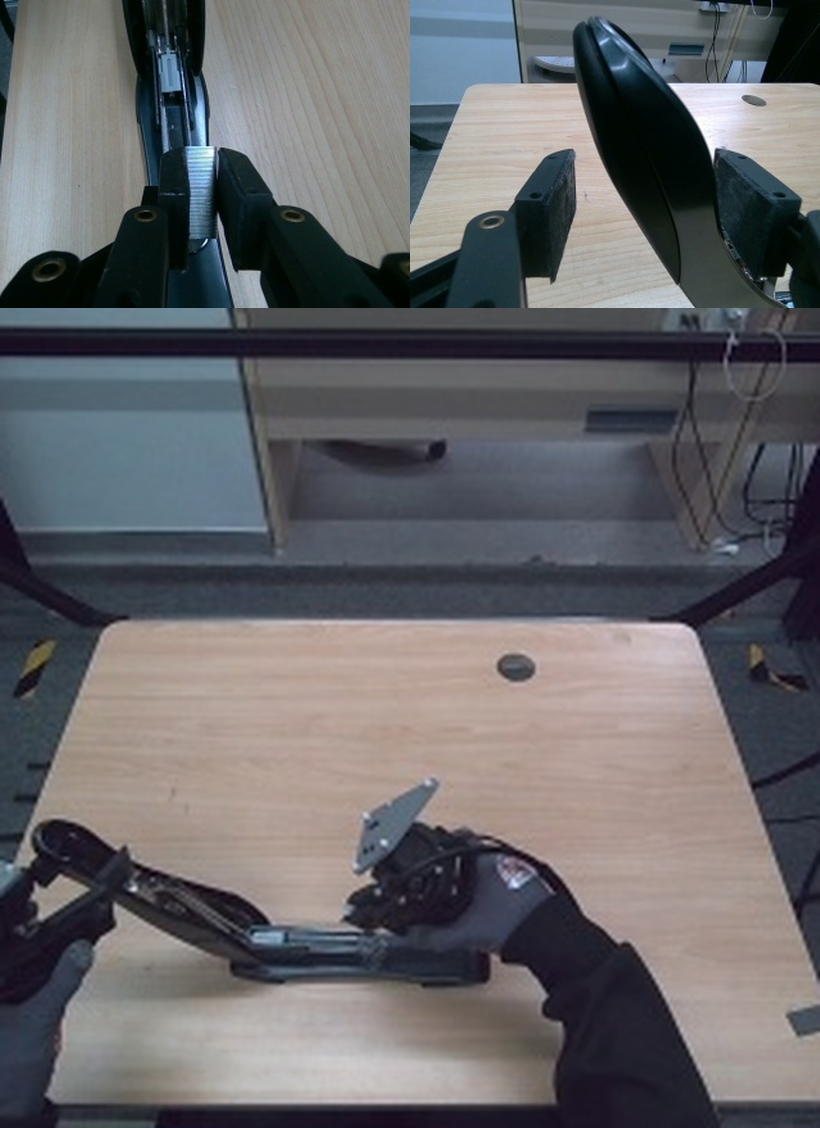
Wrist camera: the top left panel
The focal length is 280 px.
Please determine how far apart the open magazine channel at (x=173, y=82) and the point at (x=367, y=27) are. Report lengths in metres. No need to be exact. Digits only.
0.19

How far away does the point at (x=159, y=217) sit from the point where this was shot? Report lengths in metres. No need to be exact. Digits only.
0.07

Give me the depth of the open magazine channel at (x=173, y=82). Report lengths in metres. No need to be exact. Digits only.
0.17

